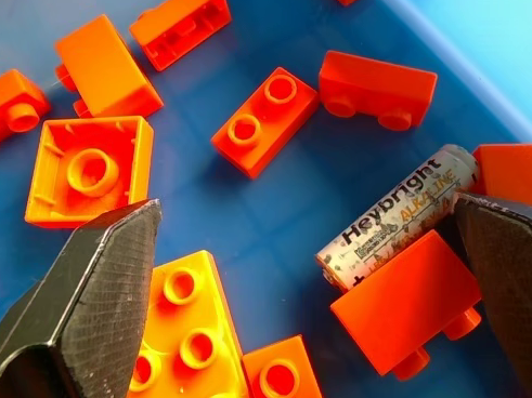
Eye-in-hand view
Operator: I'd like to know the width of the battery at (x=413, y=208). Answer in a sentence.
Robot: A grasp on the battery at (x=413, y=208) requires a jaw opening of about 1.4 cm.
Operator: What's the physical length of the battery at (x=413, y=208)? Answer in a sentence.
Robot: A ruler laid along the battery at (x=413, y=208) would read about 5.1 cm.
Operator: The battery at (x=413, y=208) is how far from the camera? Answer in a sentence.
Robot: From the lens, the battery at (x=413, y=208) is about 11.2 cm away.
